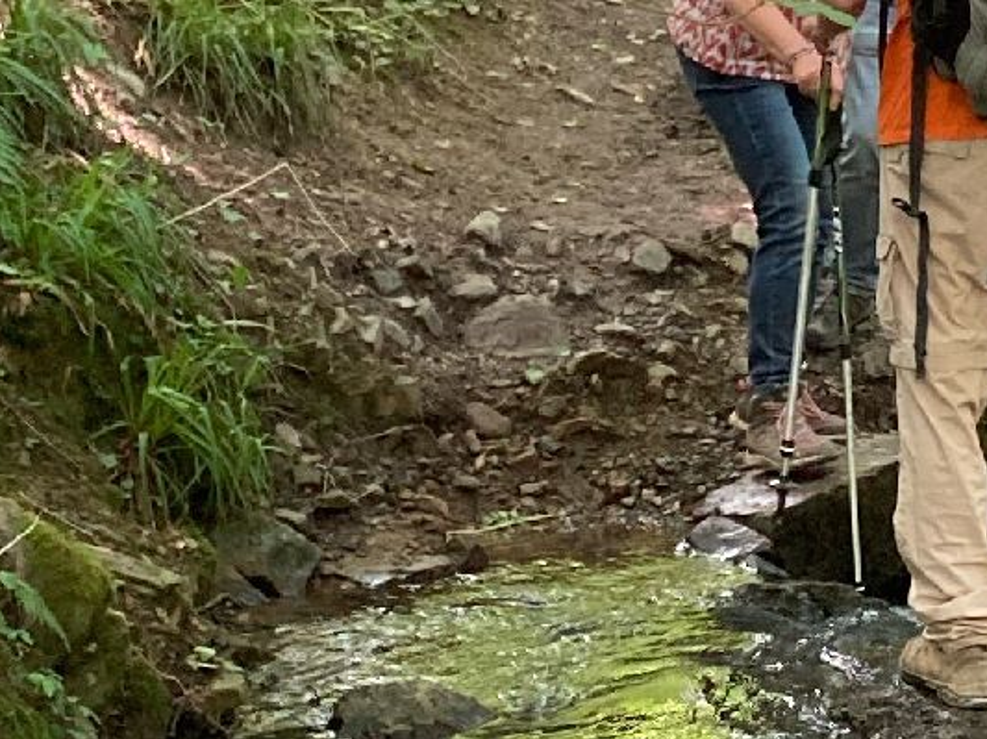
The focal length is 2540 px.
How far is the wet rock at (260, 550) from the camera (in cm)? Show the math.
Endpoints: (219, 527), (306, 589)
True size ≈ 25.3 cm
Size in the image = √((306 - 219)² + (589 - 527)²) = 107 px
Depth = focal length × true size / size in the image = 2540 × 25.3 / 107 = 600.6 cm
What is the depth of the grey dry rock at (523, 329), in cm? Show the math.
Endpoints: (462, 330), (571, 330)
True size ≈ 31.8 cm
Size in the image = 571 - 462 = 109 px
Depth = focal length × true size / size in the image = 2540 × 31.8 / 109 = 741.0 cm
